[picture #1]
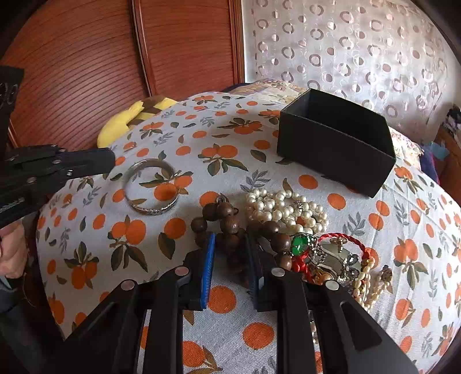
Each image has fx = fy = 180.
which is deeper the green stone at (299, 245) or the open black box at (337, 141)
the open black box
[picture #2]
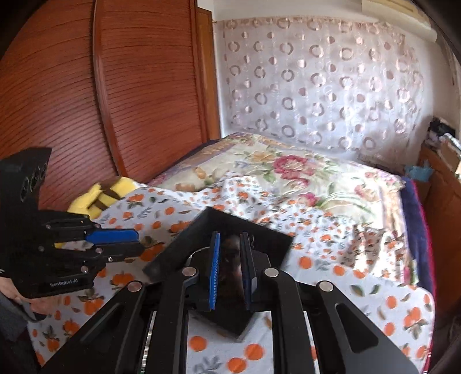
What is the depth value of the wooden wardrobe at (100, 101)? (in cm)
about 58.2 centimetres
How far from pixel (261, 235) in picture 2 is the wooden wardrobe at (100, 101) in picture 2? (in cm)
about 88.8 centimetres
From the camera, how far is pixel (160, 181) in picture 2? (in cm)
about 83.3 centimetres
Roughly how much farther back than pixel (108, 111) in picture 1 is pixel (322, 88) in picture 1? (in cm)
about 90.4 centimetres
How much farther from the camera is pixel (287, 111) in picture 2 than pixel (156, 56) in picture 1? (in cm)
111.1 centimetres
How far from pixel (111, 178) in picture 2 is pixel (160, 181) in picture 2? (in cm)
about 29.9 centimetres
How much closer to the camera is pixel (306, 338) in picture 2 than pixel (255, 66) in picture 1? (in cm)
174.4 centimetres
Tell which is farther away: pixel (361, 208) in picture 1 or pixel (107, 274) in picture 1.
pixel (361, 208) in picture 1
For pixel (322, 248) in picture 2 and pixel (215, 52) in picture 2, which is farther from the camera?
pixel (215, 52) in picture 2
